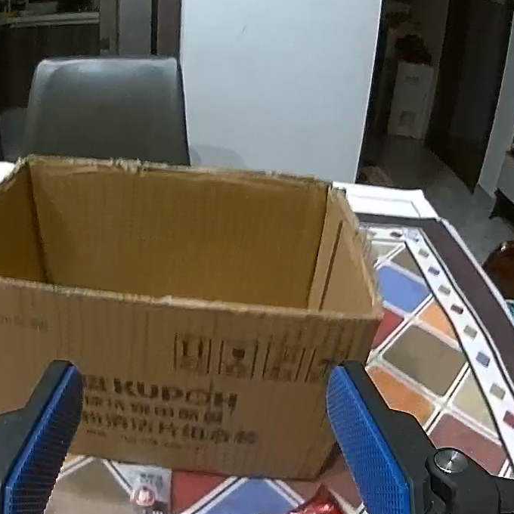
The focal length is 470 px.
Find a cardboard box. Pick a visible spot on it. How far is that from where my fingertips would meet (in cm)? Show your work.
Where the fingertips would meet: pixel (208, 370), depth ≈ 12.9 cm
Cardboard box: pixel (69, 251), depth ≈ 36.8 cm
Forward = object depth - fingertip depth = 36.8 - 12.9 = 23.9 cm
Right of the fingertips ≈ -11.1 cm
Down from the fingertips ≈ -2.9 cm
Distance = √(forward² + right² + down²) = √(23.9² + (-11.1)² + (-2.9)²) = 26.5 cm
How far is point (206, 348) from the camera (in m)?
0.21
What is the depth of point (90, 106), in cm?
104.5
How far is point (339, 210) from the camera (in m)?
0.30
